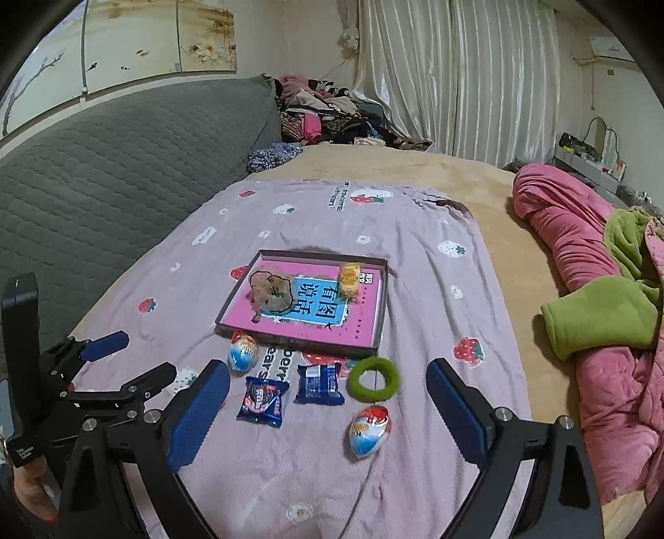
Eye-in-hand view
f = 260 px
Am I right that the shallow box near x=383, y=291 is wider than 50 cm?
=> No.
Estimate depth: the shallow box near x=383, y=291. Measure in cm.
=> Depth: 51 cm.
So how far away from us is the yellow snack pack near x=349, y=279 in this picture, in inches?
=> Close to 20 in.
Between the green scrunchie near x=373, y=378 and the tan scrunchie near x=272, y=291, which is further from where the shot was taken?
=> The tan scrunchie, by depth.
